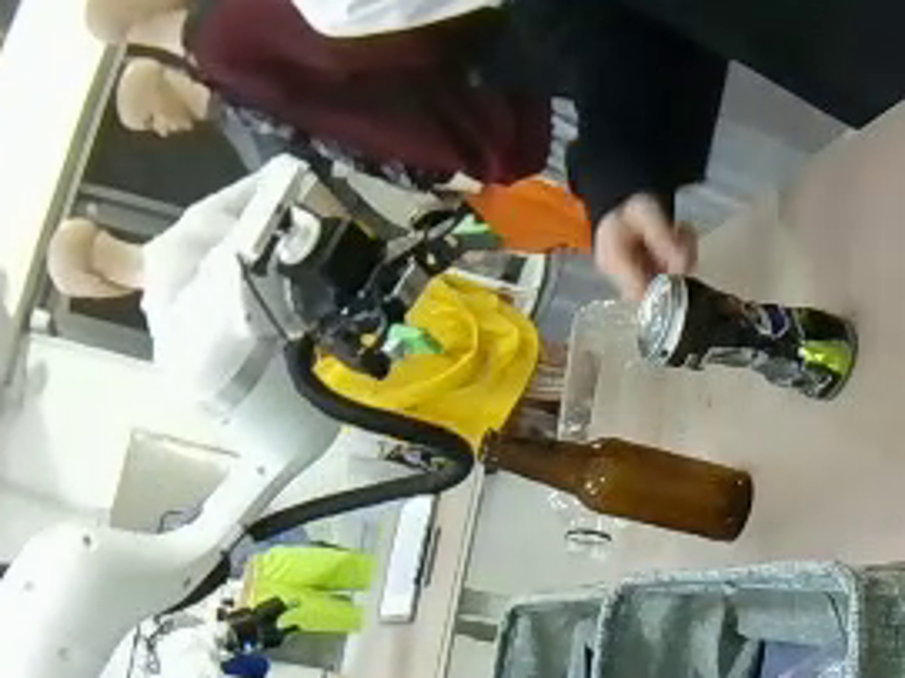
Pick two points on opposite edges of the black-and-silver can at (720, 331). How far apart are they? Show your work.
True span ~ 13.8 cm
Opposite edges: (638, 313), (853, 361)
Span in the image = sqrt((853 - 638)**2 + (361 - 313)**2) = 220 px
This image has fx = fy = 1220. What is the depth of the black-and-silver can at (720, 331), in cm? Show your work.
Depth = focal length * true span / span in the image = 1220 * 13.8 / 220 = 76.5 cm
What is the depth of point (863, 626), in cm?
49.1
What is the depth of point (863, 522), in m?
0.703
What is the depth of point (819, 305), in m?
0.817
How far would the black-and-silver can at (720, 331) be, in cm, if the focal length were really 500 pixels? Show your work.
Depth = focal length * true span / span in the image = 500 * 13.8 / 220 = 31.4 cm
